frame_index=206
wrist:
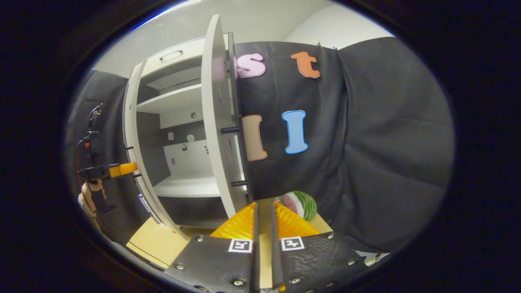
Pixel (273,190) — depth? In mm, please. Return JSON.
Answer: {"estimate_mm": 840}
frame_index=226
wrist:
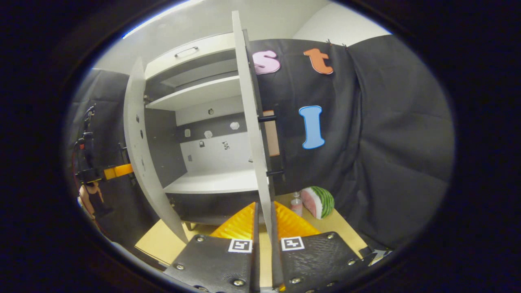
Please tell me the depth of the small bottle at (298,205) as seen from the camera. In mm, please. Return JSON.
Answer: {"estimate_mm": 613}
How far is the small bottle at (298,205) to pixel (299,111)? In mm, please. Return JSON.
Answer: {"estimate_mm": 594}
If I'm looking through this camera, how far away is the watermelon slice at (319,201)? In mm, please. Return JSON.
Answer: {"estimate_mm": 582}
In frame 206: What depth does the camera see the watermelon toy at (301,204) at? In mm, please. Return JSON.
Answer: {"estimate_mm": 602}
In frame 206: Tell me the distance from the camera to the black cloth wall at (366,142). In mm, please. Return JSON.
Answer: {"estimate_mm": 575}
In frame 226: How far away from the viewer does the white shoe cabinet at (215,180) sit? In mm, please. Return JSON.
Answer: {"estimate_mm": 543}
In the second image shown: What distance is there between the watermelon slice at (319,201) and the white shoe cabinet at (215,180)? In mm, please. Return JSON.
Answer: {"estimate_mm": 527}
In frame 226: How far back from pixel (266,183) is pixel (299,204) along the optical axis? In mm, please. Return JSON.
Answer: {"estimate_mm": 431}
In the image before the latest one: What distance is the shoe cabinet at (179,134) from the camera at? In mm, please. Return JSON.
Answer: {"estimate_mm": 593}
